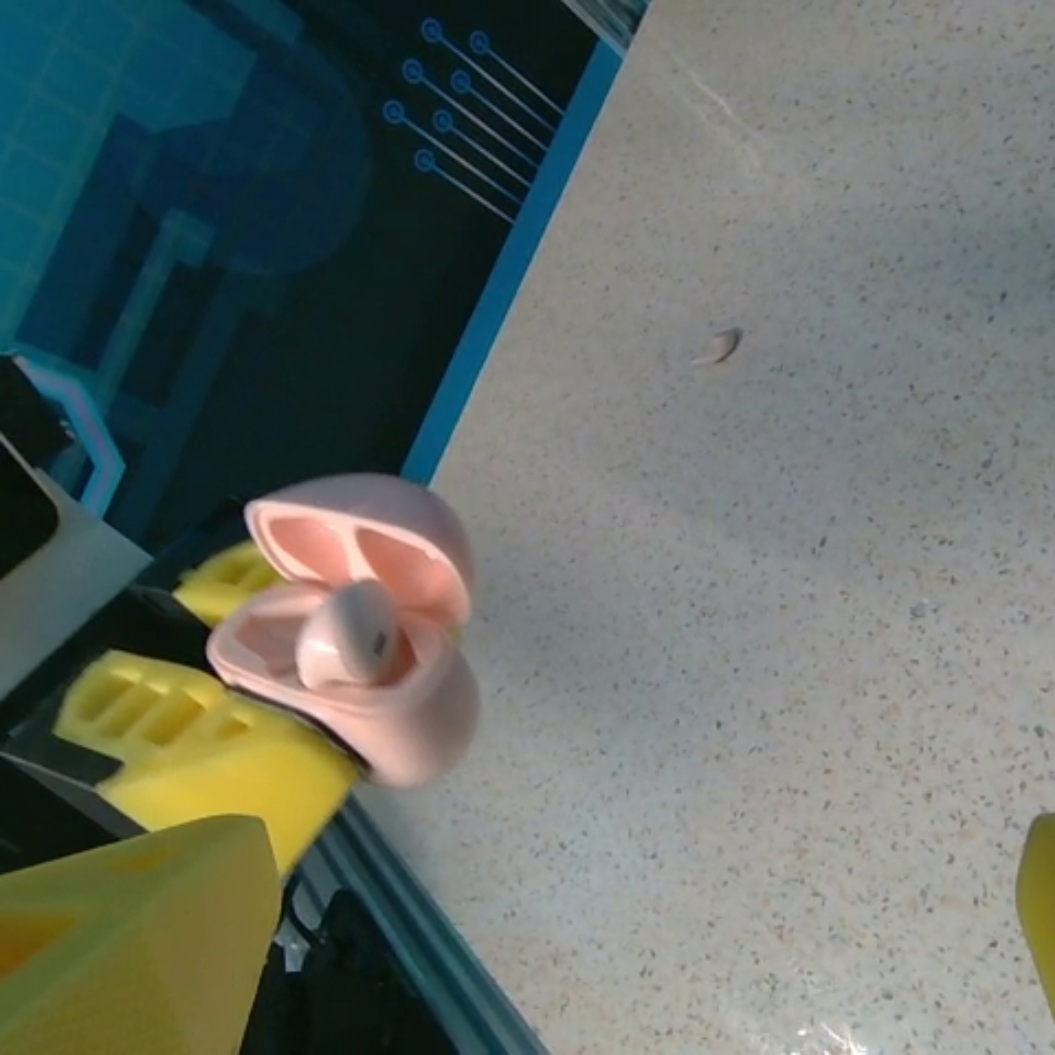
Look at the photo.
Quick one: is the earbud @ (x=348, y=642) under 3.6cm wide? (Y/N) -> Y
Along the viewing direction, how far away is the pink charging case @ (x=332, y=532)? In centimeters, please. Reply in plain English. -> From where the picture was taken, the pink charging case @ (x=332, y=532) is about 14.3cm away.
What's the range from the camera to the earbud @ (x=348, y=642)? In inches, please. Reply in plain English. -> From the lens, the earbud @ (x=348, y=642) is about 5.0in away.
